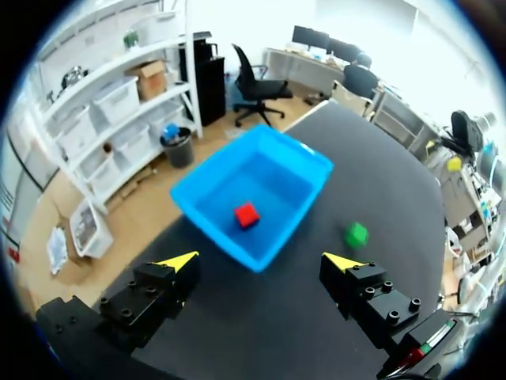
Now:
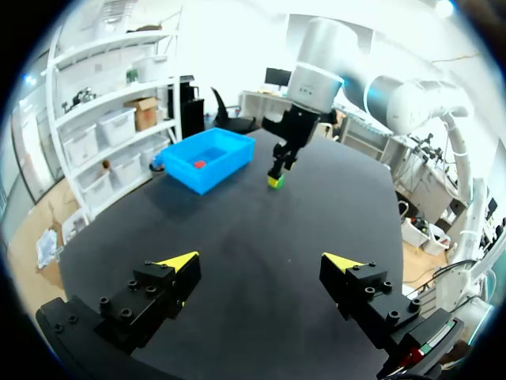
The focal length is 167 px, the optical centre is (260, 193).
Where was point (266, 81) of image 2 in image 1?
[294, 40]
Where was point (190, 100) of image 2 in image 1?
[208, 60]
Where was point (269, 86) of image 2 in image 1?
[297, 45]
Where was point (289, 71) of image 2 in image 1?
[319, 32]
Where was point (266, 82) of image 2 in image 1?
[294, 41]
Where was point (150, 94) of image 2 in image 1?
[157, 56]
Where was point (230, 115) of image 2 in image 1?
[256, 77]
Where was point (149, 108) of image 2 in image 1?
[155, 73]
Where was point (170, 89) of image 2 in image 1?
[181, 48]
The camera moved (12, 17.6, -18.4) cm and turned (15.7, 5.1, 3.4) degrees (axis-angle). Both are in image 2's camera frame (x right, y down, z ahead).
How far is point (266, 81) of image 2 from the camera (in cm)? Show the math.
In image 1: (294, 40)
Lens distortion: too large to triangulate
Estimated depth: about 278.8 cm
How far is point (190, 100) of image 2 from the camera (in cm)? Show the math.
In image 1: (208, 60)
Lens distortion: too large to triangulate
Estimated depth: about 149.7 cm
